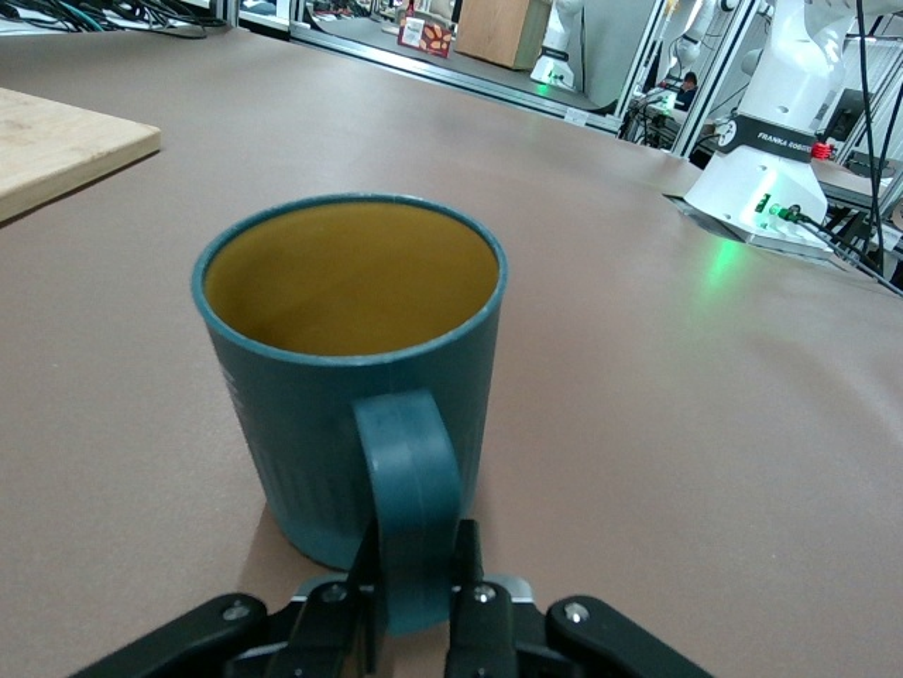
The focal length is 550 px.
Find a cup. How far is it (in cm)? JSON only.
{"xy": [349, 307], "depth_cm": 19.2}
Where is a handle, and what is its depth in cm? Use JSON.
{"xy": [412, 462], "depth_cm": 11.7}
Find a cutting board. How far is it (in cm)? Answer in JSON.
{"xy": [58, 147], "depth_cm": 37.6}
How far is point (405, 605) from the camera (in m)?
0.14
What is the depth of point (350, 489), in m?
0.14
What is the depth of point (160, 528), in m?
0.17
